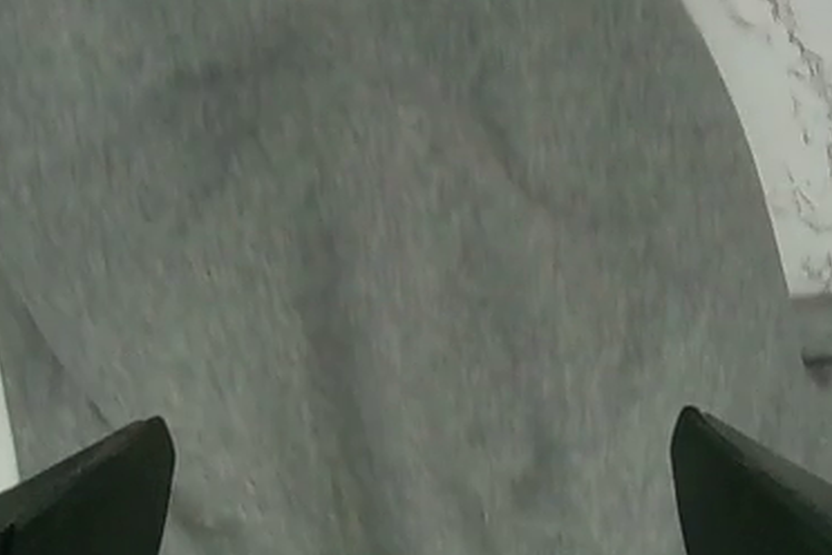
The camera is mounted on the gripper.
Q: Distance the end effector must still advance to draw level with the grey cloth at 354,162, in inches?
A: 5.7 in.
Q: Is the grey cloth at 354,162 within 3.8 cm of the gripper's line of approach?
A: No.
